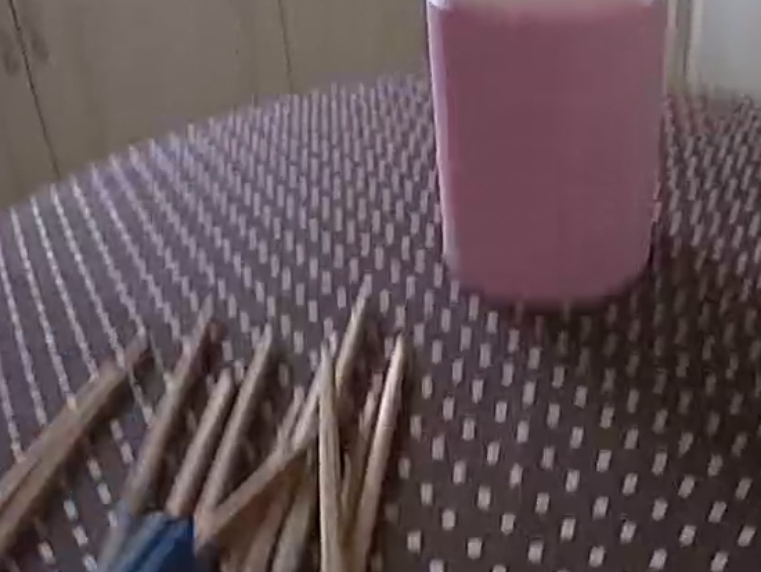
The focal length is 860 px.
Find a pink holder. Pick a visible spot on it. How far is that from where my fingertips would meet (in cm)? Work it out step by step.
Where the fingertips would meet: at (514, 529), depth ≈ 12.9 cm
Pink holder: at (547, 136), depth ≈ 27.2 cm
Forward = object depth − fingertip depth = 27.2 − 12.9 = 14.3 cm
Right of the fingertips ≈ 1.2 cm
Down from the fingertips ≈ -8.6 cm
Straight-line distance = √(forward² + right² + down²) = √(14.3² + 1.2² + (-8.6)²) = 16.7 cm
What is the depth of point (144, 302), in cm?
31.3
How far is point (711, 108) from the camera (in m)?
0.431
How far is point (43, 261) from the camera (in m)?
0.339
